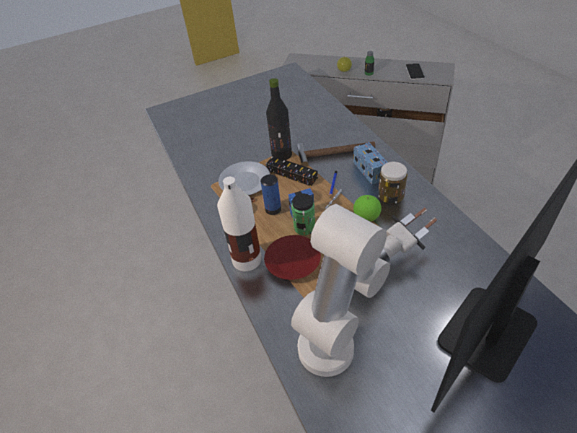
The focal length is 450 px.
(1) Depth order question: does the can at (270, 194) come after the bottle at (239, 226) going away from the camera?
Solution: yes
(2) Which has the lower depth value, pixel (32, 280) or the box at (292, 170)?
Solution: The nearer one is the box at (292, 170).
(3) How far back from the lens is the jar at (392, 182) in m?
Solution: 1.39 m from the camera.
